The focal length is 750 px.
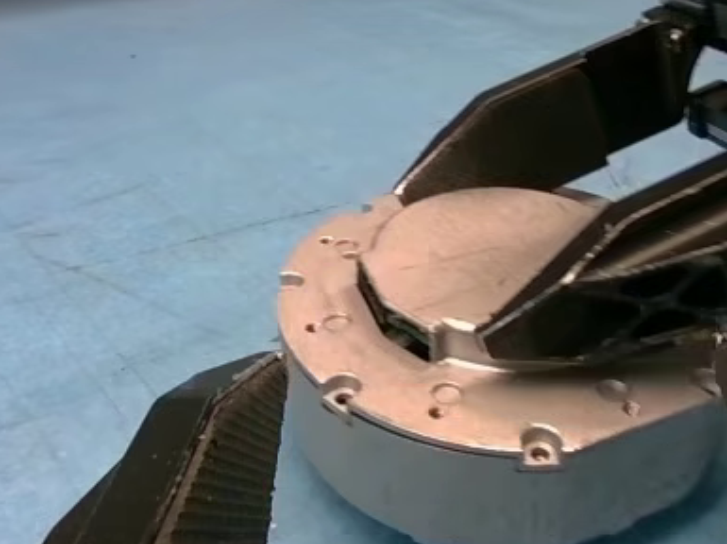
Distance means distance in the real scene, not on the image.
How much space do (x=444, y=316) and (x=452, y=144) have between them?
0.05 metres

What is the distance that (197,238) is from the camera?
23.2 centimetres

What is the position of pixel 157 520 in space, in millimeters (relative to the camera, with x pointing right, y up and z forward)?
(-18, -22, 68)

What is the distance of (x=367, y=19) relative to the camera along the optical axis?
0.45 metres

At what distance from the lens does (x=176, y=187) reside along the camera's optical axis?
0.26m

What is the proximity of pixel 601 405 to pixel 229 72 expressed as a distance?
0.941ft

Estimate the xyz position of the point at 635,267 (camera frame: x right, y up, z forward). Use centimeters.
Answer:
(4.0, 0.1, 10.6)

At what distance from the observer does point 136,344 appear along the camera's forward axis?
19.1 centimetres

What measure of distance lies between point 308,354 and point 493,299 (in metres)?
0.04

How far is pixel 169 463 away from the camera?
75 mm

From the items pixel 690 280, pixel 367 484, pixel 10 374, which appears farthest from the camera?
pixel 10 374

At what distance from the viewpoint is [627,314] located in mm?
112

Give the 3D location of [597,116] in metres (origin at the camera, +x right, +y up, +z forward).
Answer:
(0.053, 0.035, 0.163)

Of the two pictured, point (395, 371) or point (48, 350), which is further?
point (48, 350)

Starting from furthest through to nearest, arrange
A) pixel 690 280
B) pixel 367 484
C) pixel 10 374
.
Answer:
1. pixel 10 374
2. pixel 367 484
3. pixel 690 280

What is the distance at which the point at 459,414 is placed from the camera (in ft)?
0.39

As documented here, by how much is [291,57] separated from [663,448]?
0.30 metres

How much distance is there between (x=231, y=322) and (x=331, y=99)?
16.6 centimetres

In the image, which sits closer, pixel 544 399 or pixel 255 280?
pixel 544 399

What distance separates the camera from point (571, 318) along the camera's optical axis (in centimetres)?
11.4

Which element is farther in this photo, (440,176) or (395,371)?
(440,176)

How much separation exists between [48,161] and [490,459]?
223mm

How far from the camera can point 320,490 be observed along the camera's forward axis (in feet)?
0.50
